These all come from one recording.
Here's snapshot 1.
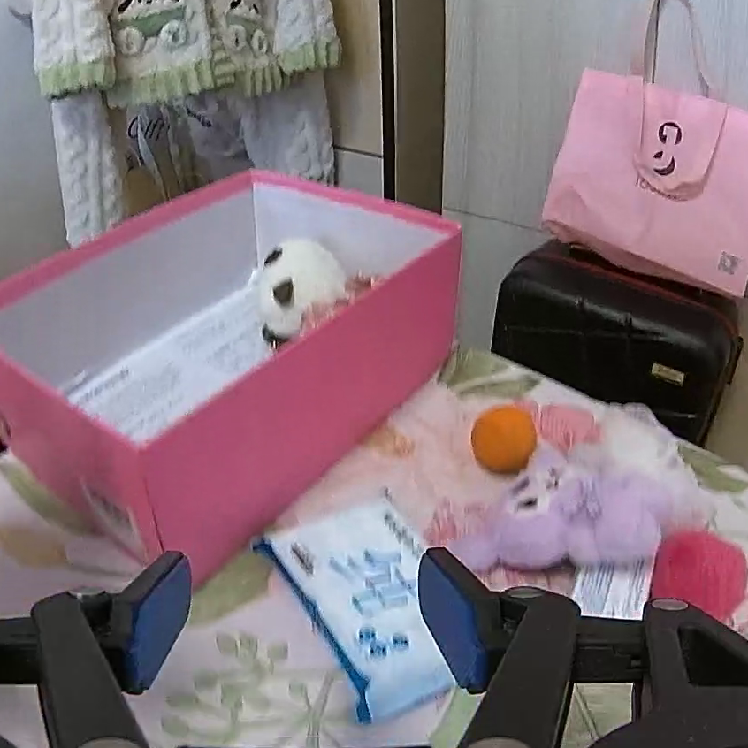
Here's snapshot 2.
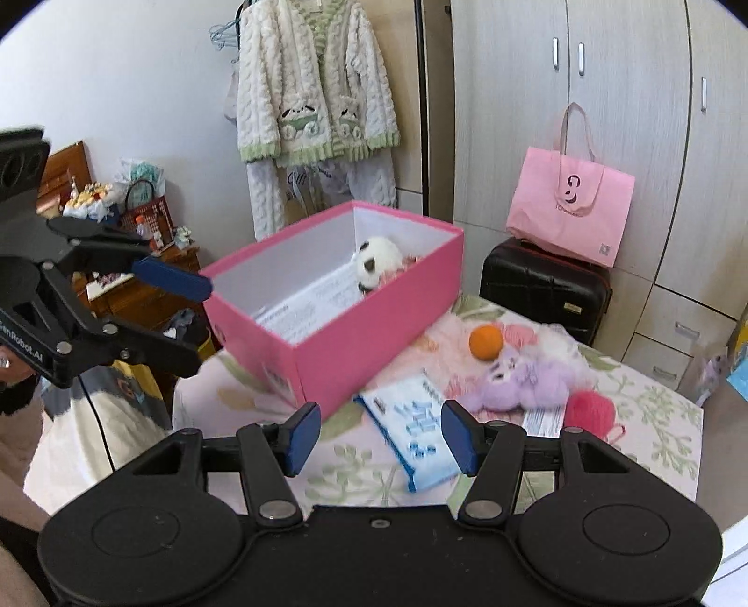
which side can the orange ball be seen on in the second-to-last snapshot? right
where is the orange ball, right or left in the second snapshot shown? right
